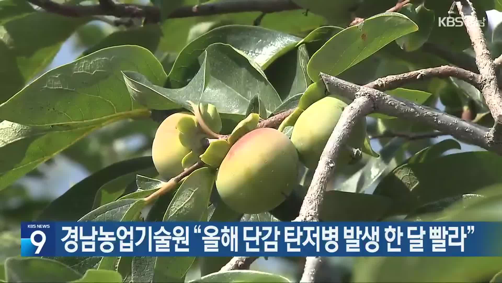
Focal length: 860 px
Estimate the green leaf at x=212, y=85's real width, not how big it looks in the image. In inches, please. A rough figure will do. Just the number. 2
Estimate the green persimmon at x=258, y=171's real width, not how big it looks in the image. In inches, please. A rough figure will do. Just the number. 2
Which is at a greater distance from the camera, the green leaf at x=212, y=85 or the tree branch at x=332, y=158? green leaf
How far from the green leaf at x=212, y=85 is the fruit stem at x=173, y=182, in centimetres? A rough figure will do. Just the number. 11
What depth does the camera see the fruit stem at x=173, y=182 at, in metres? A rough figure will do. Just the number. 0.53
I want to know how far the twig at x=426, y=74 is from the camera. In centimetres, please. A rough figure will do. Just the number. 53
